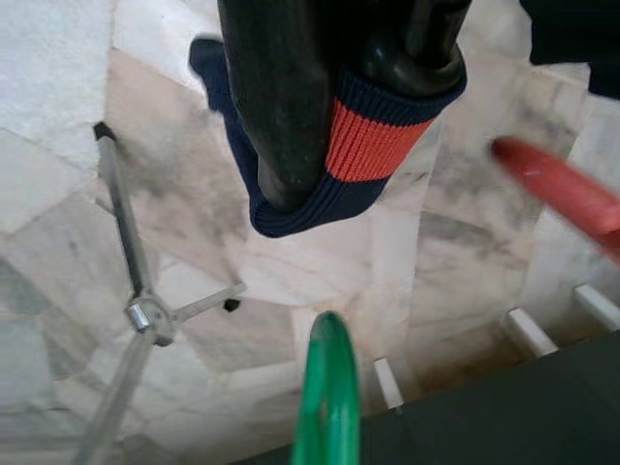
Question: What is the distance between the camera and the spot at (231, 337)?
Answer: Around 0.943 m.

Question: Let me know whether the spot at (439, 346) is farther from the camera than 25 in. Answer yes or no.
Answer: Yes.

